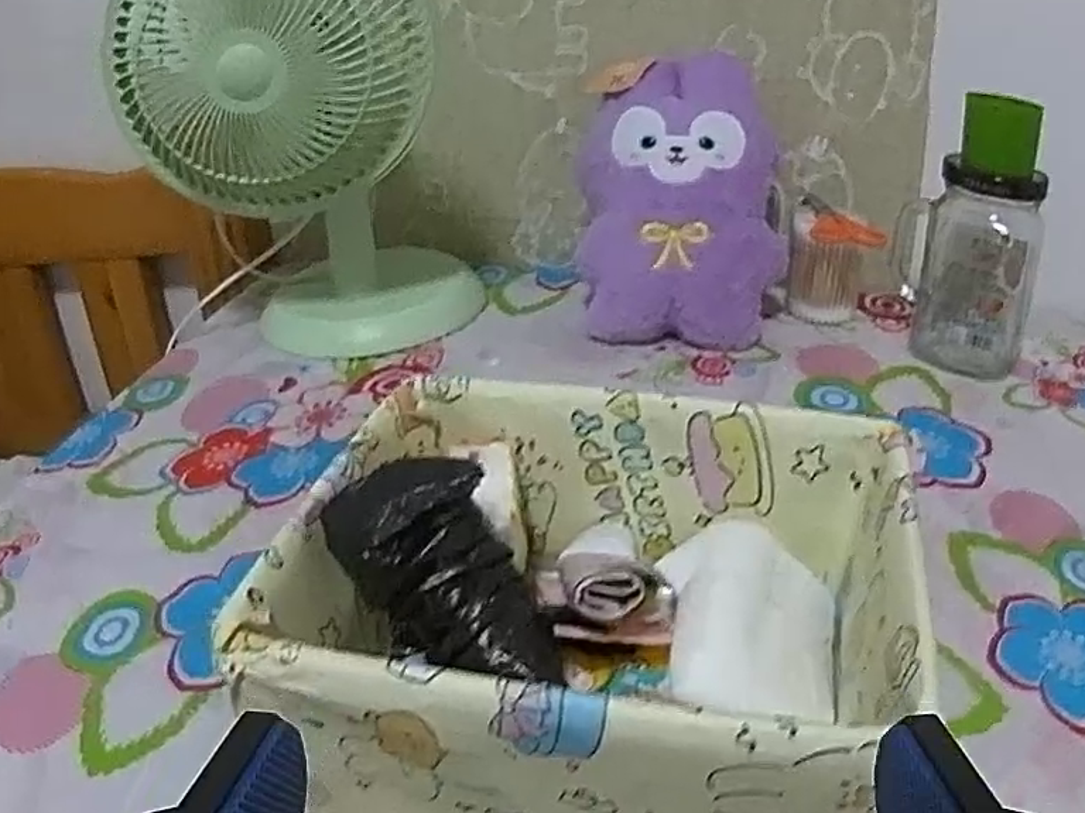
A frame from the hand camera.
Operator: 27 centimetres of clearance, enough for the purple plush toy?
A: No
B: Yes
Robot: B: Yes
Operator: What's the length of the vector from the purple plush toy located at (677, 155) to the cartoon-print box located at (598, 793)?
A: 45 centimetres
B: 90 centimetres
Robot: A: 45 centimetres
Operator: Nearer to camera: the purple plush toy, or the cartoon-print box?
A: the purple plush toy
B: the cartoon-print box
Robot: B: the cartoon-print box
